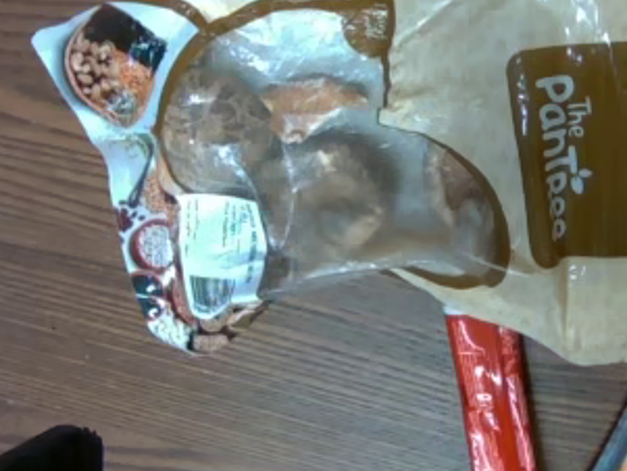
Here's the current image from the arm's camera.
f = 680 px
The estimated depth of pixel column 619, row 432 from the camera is 25.9 centimeters.
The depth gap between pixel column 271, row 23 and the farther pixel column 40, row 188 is 7.5 centimeters.
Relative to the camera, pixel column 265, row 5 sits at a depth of 24.1 centimeters.
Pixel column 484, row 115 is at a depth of 21.1 centimeters.
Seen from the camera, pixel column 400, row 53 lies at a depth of 22.3 centimeters.
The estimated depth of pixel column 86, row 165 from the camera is 30.5 centimeters.
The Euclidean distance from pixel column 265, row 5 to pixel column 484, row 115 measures 8.8 centimeters.
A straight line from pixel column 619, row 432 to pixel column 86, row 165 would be 24.8 centimeters long.
